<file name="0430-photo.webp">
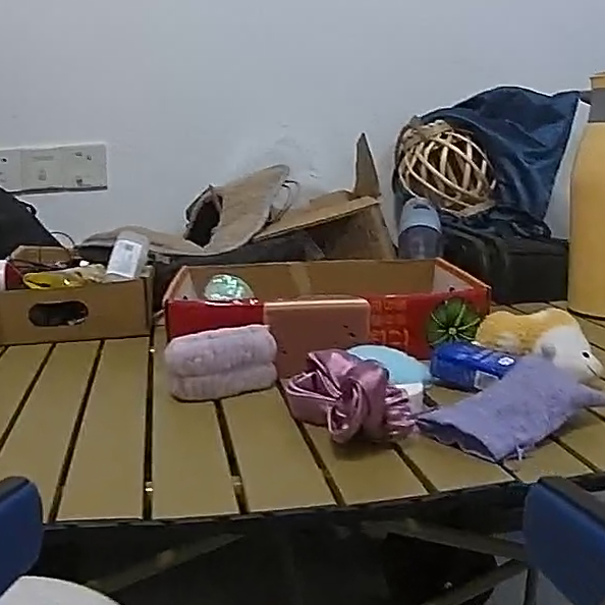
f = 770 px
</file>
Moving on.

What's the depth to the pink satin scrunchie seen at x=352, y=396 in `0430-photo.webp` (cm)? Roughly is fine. 52 centimetres.
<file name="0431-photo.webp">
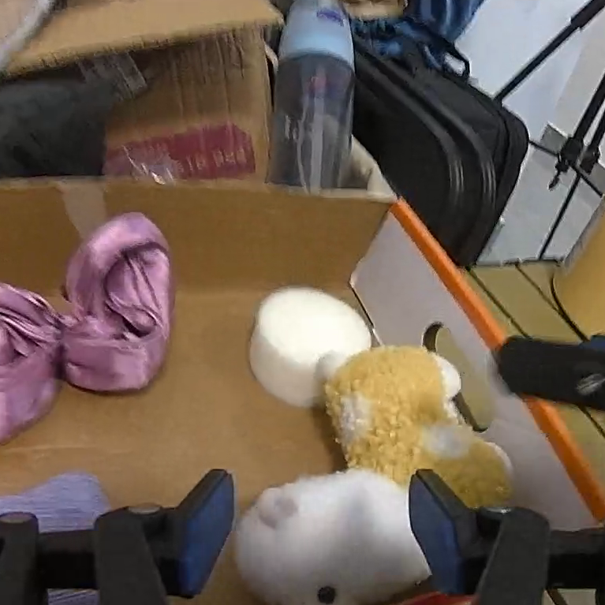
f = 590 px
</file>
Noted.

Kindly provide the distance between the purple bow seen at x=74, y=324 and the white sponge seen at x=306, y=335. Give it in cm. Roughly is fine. 11 centimetres.
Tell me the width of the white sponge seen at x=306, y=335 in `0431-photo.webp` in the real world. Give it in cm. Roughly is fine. 6 centimetres.
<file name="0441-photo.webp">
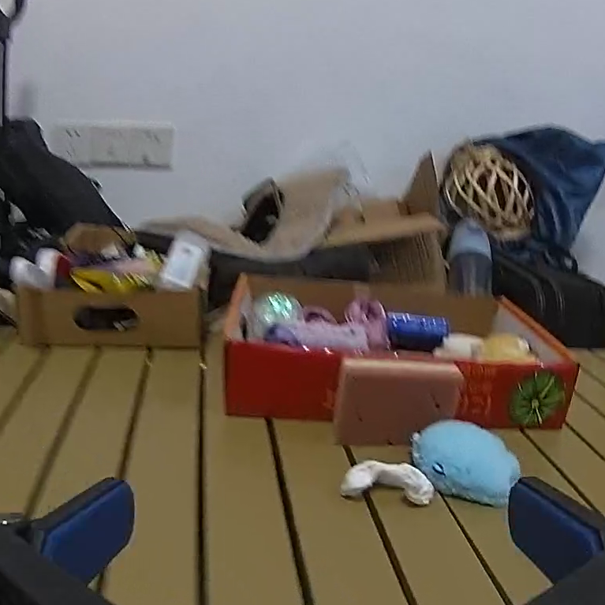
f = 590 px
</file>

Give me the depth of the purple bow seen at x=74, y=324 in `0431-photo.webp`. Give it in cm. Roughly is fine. 25 centimetres.
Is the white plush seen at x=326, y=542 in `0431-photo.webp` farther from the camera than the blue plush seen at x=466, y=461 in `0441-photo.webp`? No.
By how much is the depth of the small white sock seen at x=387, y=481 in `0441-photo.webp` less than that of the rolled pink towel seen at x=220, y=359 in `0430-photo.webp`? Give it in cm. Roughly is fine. 23 centimetres.
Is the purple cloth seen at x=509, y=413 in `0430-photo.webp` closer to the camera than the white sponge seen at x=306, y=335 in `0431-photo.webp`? No.
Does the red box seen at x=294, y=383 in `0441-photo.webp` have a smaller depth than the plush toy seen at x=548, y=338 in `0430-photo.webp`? Yes.
